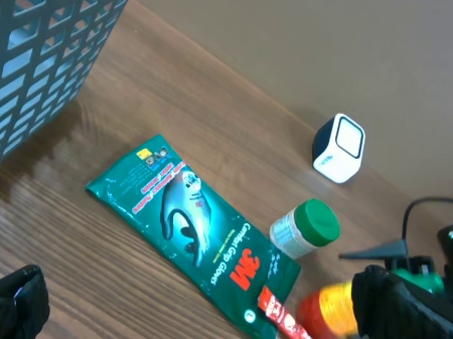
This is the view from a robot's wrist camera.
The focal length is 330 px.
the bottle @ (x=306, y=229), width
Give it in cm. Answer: 6.1 centimetres.
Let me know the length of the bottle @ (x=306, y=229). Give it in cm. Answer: 9.3 centimetres.
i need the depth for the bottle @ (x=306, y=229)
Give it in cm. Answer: 44.4 centimetres.
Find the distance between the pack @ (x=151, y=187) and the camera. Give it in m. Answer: 0.414 metres.
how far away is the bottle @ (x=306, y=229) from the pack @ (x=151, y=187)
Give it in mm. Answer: 216 millimetres.
